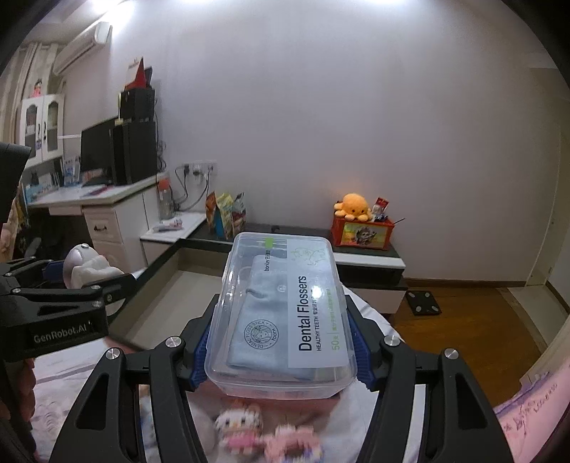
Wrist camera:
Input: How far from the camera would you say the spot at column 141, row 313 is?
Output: 26.8 cm.
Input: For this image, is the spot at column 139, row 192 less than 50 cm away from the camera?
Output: No.
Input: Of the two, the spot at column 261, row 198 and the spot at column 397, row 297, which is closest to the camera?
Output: The spot at column 397, row 297.
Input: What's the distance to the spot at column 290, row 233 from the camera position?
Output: 126.6 cm.
